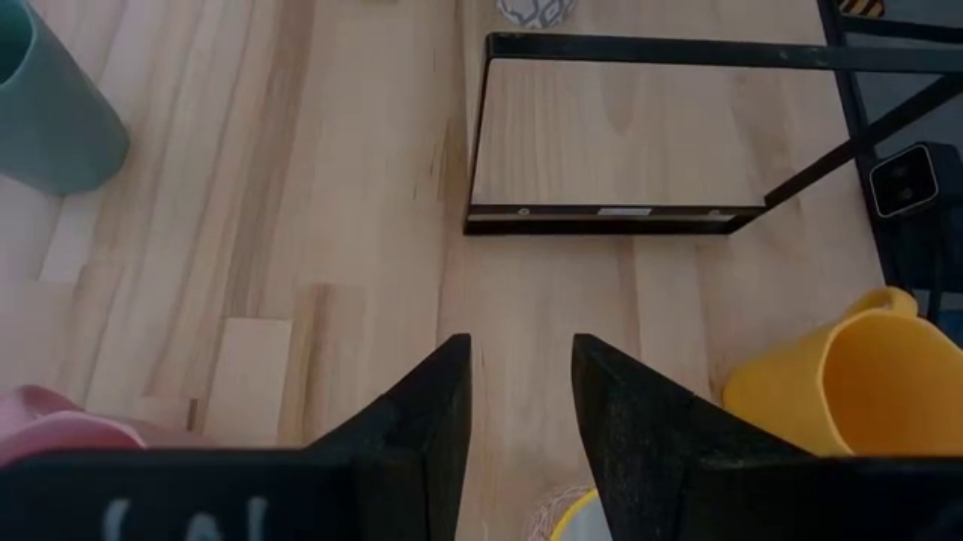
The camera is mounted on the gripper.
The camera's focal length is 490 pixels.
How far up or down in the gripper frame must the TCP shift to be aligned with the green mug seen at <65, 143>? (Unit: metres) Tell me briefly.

Go 0.031 meters up.

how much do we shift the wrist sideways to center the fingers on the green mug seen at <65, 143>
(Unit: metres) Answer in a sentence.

The off-center distance of the green mug seen at <65, 143> from the gripper centerline is 0.261 meters to the left.

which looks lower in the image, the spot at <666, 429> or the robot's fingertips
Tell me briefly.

In the image, the spot at <666, 429> appears lower than the robot's fingertips.

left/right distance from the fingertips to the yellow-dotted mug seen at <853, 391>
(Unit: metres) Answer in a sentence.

The sideways correction needed to align the end effector with the yellow-dotted mug seen at <853, 391> is 0.209 meters to the right.

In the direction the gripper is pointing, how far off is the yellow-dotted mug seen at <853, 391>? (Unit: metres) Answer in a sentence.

Looking down the gripper's axis, the fingertips are behind the yellow-dotted mug seen at <853, 391> by 0.151 meters.

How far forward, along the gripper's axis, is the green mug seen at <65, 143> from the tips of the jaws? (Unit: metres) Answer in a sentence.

The forward offset of the green mug seen at <65, 143> from the gripper's fingertips along the approach axis is 0.200 meters.

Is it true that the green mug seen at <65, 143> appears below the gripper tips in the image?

No.

